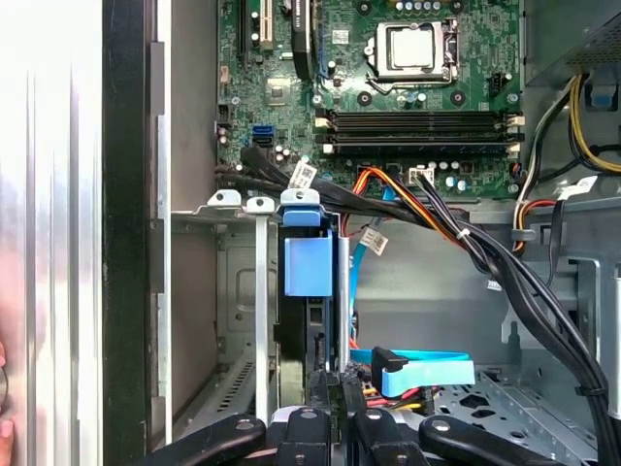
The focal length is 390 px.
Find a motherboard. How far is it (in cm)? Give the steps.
Pixel: (342, 86)
Opposite edges: (219, 99), (519, 99)
Span in the image = 519 - 219 = 300 px
Actual span: about 24.2 cm
Depth = focal length * actual span / span in the image = 390 * 24.2 / 300 = 31.5 cm
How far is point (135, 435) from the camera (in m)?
0.157
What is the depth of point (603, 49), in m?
0.256
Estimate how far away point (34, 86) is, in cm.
33.8
